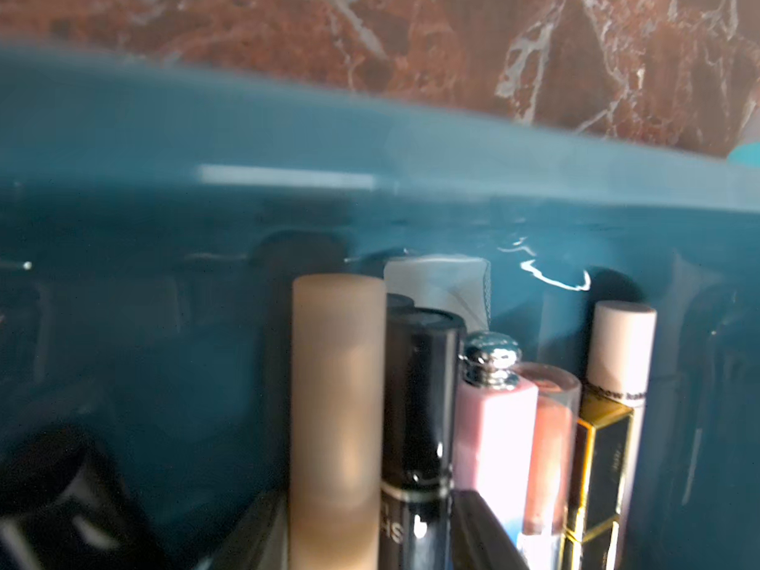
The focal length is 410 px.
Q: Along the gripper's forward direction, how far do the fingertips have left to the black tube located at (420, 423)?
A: 1.0 centimeters
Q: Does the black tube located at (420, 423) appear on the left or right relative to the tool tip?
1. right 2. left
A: 1
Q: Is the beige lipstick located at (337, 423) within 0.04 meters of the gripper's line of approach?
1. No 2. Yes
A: 2
